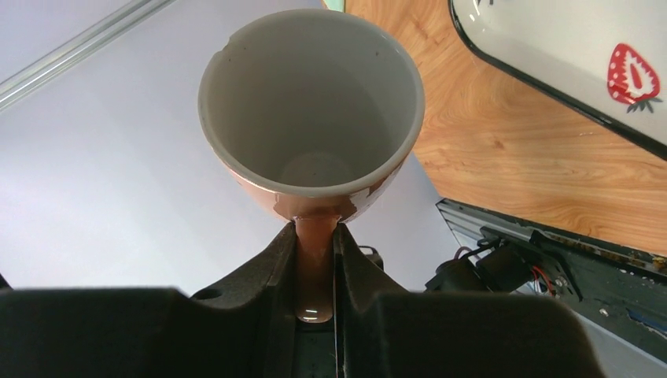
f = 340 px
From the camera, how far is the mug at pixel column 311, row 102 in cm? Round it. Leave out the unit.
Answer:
16
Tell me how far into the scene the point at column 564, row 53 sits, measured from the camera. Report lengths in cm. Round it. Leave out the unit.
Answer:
24
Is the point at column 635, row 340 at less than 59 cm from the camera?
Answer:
yes
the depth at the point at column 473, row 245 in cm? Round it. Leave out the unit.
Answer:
72
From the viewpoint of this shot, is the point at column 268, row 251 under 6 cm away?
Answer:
no
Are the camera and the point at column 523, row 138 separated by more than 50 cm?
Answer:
no
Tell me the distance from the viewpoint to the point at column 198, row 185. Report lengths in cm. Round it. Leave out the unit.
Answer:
78
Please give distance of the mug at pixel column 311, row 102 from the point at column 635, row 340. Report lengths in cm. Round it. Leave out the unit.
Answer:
46
